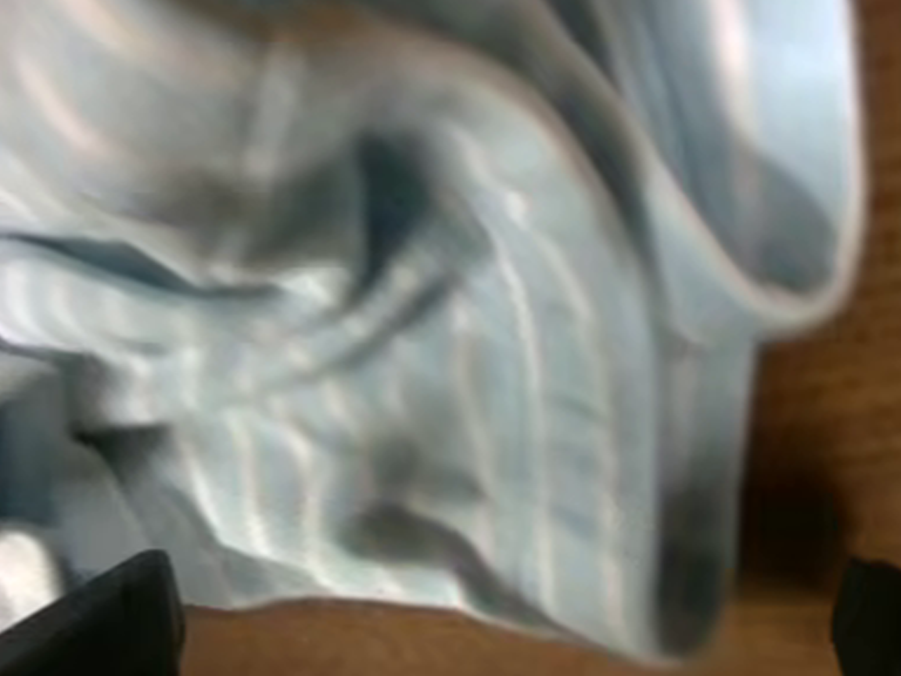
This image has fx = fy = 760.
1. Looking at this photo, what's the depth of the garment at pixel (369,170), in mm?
94 mm
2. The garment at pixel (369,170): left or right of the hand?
left
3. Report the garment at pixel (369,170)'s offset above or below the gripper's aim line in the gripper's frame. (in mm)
up by 48 mm
